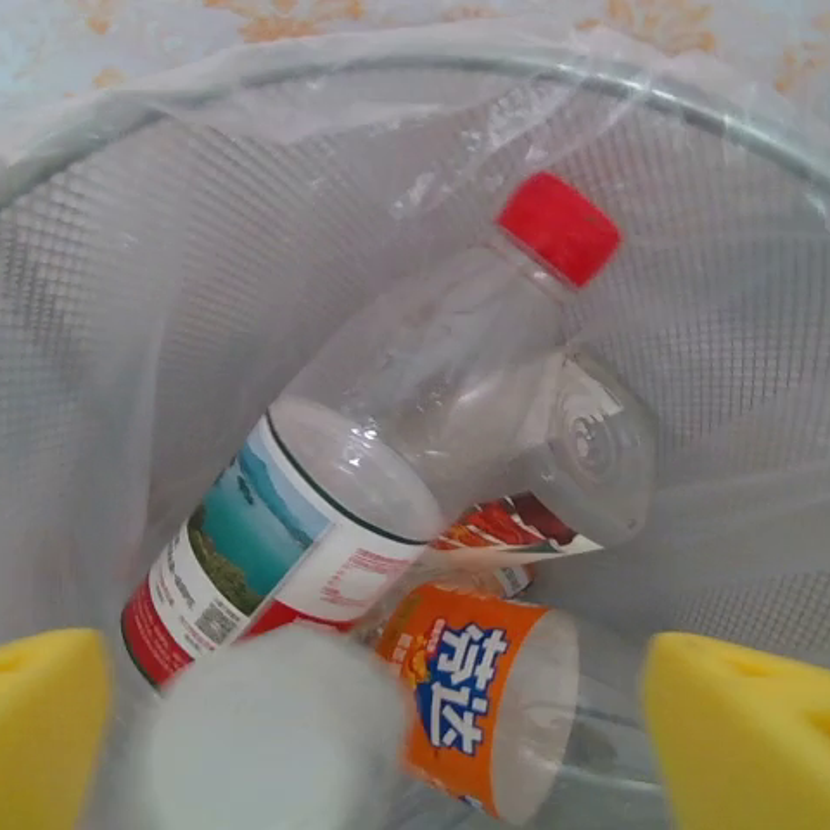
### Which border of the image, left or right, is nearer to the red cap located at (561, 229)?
Right.

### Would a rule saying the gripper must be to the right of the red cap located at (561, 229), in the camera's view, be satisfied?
No.

